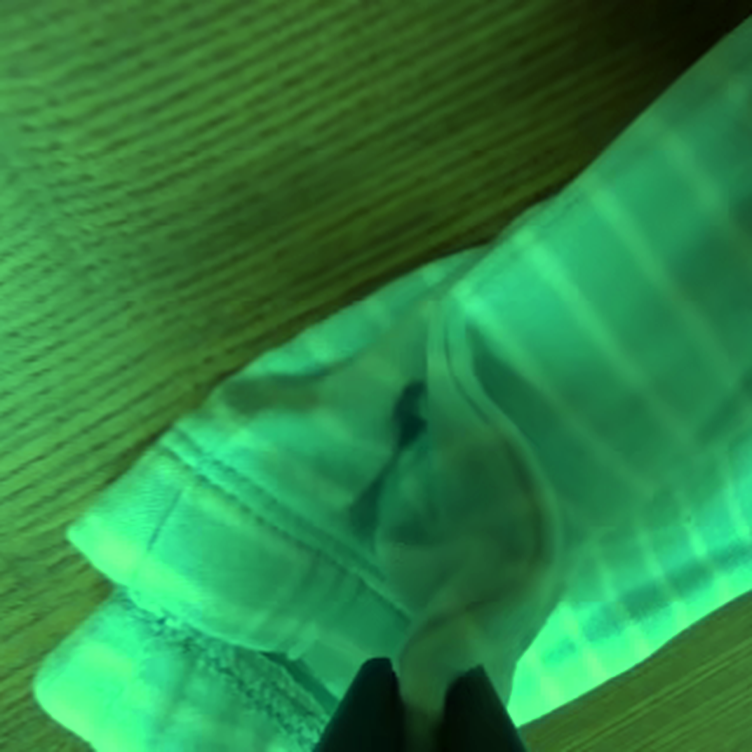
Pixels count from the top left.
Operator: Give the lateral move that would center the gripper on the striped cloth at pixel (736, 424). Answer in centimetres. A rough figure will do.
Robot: right 6
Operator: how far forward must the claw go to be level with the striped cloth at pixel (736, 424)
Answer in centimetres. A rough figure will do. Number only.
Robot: 6
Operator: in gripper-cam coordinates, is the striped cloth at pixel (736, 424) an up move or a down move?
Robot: up
